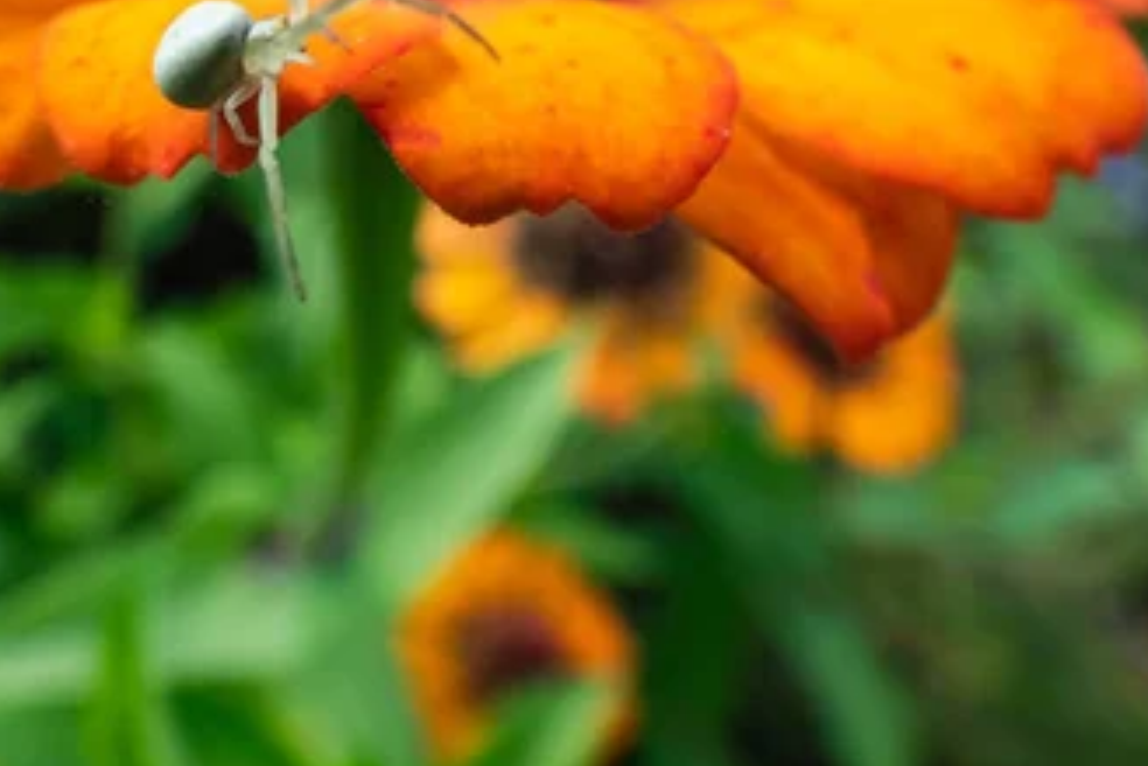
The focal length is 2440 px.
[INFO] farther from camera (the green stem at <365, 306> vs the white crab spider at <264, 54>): the green stem
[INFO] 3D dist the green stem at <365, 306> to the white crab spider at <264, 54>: 3.0 cm
